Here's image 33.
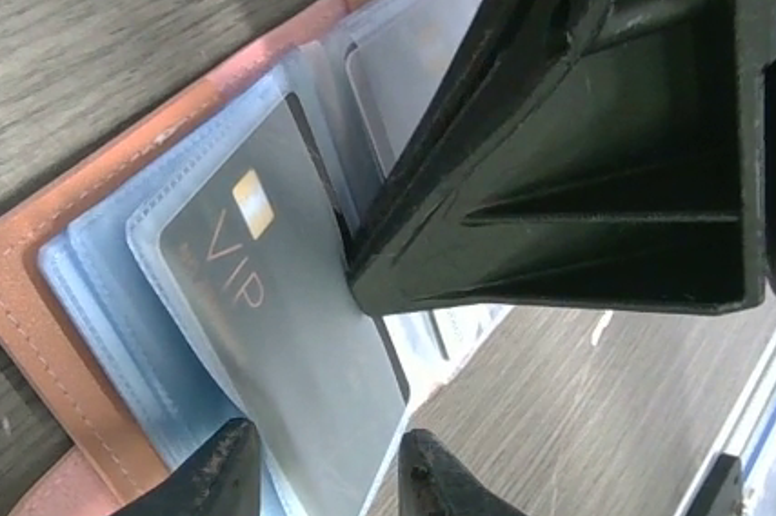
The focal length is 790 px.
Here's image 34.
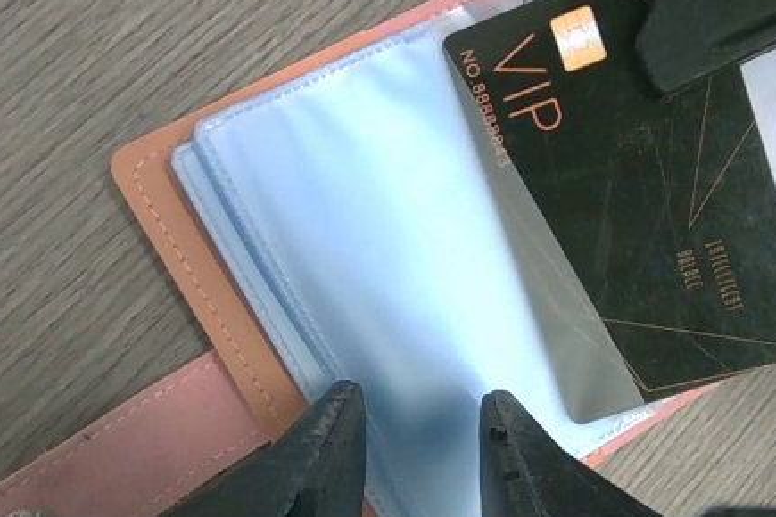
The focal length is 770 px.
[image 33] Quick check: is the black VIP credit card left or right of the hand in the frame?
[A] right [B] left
[B]
